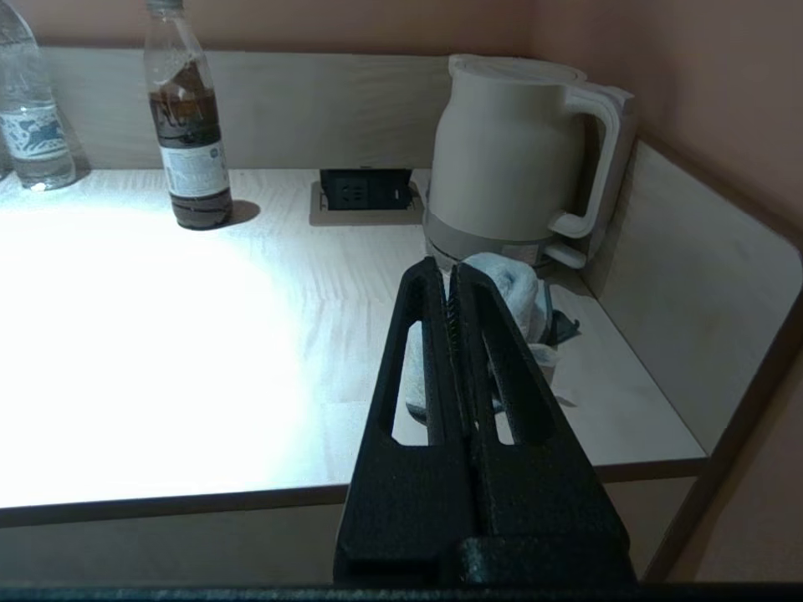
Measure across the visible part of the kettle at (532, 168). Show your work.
Physical span ≈ 16.9 cm
Edge pixels: (434, 154), (620, 181)
Apparent span = √((620 - 434)² + (181 - 154)²) = 188 px
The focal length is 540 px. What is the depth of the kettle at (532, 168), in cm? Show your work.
Distance from the camera = focal length × physical span / apparent span = 540 × 16.9 / 188 = 48.5 cm
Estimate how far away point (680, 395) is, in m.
0.39
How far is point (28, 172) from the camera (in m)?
0.64
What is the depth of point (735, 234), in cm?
32.8
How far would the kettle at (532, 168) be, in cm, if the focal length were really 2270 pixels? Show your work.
Distance from the camera = focal length × physical span / apparent span = 2270 × 16.9 / 188 = 204.1 cm
